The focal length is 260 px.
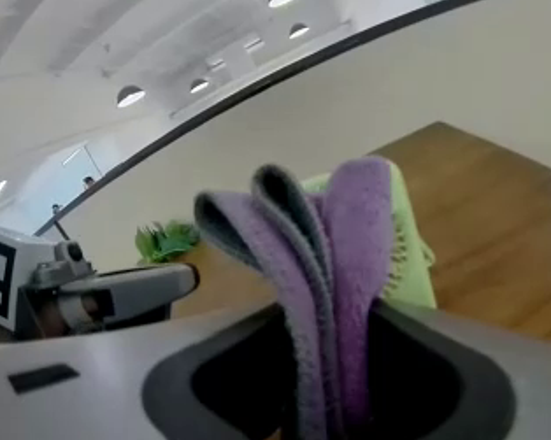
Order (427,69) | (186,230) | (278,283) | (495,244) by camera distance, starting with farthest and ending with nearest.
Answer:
1. (186,230)
2. (427,69)
3. (495,244)
4. (278,283)

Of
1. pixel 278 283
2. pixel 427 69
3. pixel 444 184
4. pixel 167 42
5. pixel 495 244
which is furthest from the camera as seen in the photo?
pixel 167 42

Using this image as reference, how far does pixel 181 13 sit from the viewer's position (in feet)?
12.76

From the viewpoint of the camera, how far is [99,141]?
5534 mm

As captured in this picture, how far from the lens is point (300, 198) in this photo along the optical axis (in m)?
0.10

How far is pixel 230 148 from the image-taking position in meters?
0.67

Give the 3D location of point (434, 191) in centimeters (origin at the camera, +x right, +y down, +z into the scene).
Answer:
(24.1, -3.6, 35.5)

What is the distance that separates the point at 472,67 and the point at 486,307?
62.0cm

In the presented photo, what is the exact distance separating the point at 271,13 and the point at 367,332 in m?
6.42

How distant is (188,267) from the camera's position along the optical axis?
0.22 meters

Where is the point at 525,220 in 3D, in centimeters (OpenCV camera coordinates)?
(27.2, 1.3, 21.4)

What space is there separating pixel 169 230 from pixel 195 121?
29.8 cm

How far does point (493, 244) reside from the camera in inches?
8.85

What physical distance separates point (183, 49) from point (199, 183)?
5.79 metres

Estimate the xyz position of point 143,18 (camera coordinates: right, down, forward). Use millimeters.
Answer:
(-2455, -3245, 3631)

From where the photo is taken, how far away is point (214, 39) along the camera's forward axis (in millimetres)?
5075

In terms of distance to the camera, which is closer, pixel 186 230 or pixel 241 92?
pixel 241 92

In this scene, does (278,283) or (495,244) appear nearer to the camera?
(278,283)

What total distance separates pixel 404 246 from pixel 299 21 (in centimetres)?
628.9

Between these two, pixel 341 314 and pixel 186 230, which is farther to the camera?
pixel 186 230

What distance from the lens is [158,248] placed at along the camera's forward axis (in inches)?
27.87

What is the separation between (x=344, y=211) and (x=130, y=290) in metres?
0.18

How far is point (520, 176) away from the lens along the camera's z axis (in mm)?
260
